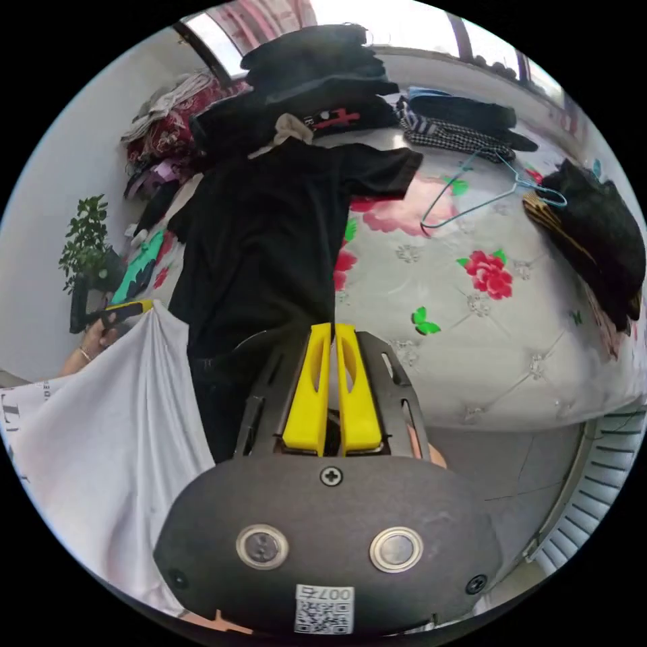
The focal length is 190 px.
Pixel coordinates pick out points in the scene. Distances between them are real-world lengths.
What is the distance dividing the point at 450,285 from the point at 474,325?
59 mm

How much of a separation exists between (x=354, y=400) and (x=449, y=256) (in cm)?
24.9

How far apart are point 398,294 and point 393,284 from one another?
14mm

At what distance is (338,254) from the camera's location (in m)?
0.260

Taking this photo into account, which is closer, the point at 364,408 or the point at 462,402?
the point at 364,408

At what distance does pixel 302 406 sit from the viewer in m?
0.071

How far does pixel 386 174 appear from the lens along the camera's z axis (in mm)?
260

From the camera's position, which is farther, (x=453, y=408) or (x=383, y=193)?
(x=383, y=193)

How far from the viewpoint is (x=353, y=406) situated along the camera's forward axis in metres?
0.070

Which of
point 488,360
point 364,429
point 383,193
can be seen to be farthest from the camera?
point 383,193

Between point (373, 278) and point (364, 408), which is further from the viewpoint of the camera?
point (373, 278)

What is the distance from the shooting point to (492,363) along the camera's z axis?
17.3 cm

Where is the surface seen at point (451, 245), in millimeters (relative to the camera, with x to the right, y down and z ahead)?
(178, -121, 217)

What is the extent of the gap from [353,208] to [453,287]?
0.660ft

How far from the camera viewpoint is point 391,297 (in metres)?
0.225

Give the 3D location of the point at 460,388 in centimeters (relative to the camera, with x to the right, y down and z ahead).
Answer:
(15.7, 6.5, 18.2)

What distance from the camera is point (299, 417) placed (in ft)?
0.219

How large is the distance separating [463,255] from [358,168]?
0.781 feet

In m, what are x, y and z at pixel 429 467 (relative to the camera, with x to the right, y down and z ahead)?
(0.031, 0.040, 0.043)

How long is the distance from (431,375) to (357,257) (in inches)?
7.10

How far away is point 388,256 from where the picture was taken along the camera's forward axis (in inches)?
9.41

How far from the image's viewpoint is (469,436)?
0.171 metres

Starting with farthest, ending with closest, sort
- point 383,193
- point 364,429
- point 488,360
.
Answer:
point 383,193 > point 488,360 > point 364,429
